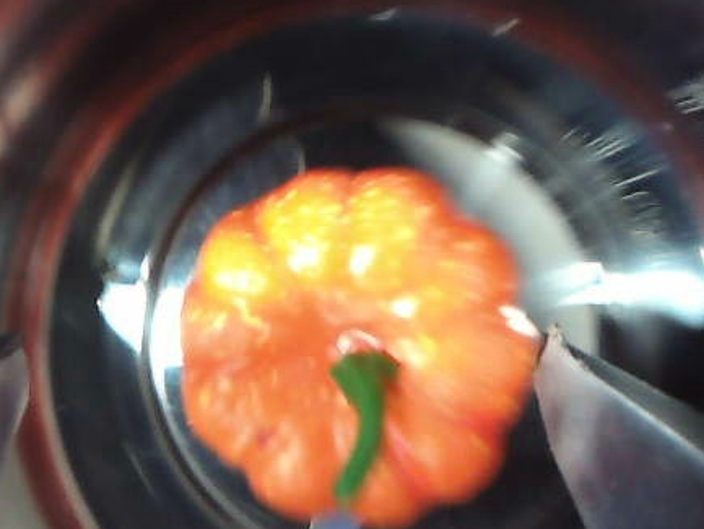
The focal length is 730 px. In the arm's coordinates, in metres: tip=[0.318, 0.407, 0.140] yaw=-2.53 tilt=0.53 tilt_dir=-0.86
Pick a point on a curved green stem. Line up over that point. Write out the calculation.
Curved green stem: pixel (365, 386)
Spot straight below the gripper: (286, 351)
Gap right in the image ≈ 0.015 m
Gap up in the image ≈ -0.006 m
Image right, in the arm's axes = (cos(yaw), sin(yaw)) = (cos(-2.53), sin(-2.53)) = (-0.819, -0.574)
Image up, in the arm's axes = (-sin(yaw), cos(yaw)) = (0.574, -0.819)
Move = gap right · image right + gap up · image up = 0.015 · (-0.819, -0.574) + (-0.006) · (0.574, -0.819) = (-0.016, -0.004) m
Target = tip + move = (0.318, 0.407) + (-0.016, -0.004) = (0.302, 0.403) m
Distance to move = √((-0.016)² + (-0.004)²) = 0.016 m
Lined up before the move (within 0.02 m)? 0.016 < 0.02, so yes
